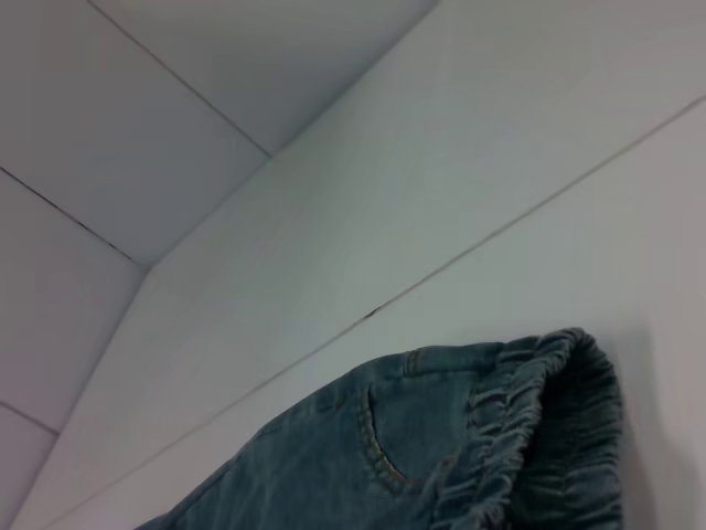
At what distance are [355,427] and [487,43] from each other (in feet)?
1.486

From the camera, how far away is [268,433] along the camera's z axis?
46.5cm

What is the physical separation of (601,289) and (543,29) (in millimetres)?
344

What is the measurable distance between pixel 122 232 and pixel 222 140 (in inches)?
11.52

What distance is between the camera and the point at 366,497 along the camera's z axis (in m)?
0.346

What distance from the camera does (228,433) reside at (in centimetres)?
56.3

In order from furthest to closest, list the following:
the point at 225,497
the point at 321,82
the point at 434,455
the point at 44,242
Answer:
1. the point at 44,242
2. the point at 321,82
3. the point at 225,497
4. the point at 434,455

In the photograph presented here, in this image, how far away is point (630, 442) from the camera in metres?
0.266

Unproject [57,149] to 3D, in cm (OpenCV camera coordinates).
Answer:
(-49.7, -19.3, 111.3)

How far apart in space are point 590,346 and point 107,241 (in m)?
1.108

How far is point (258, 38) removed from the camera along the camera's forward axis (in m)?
0.946

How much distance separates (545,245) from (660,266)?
3.33 inches

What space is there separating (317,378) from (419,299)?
0.106 meters

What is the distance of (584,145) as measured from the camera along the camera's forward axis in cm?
42.7

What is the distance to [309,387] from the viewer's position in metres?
0.506

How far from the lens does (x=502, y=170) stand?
1.602 feet

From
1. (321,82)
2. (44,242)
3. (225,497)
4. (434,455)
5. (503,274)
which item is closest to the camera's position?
(434,455)

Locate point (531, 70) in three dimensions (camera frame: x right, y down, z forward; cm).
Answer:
(14.3, -16.3, 55.9)

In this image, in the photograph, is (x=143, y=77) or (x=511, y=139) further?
(x=143, y=77)

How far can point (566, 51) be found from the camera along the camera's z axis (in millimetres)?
531

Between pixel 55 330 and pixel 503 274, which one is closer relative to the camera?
pixel 503 274

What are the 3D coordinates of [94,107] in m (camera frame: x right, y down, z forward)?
(-0.415, -0.249, 1.056)

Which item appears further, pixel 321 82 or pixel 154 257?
pixel 154 257
